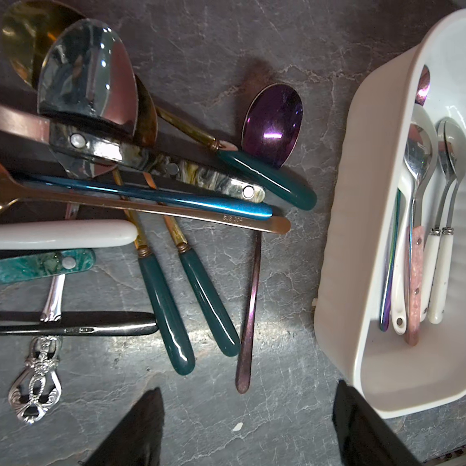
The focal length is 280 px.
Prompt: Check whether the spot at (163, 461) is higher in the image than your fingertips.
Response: no

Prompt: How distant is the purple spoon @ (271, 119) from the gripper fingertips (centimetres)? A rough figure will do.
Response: 14 cm

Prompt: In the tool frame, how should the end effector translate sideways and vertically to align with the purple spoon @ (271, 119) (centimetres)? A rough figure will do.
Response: 1 cm to the right and 8 cm up

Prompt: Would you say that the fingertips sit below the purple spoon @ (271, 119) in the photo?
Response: yes

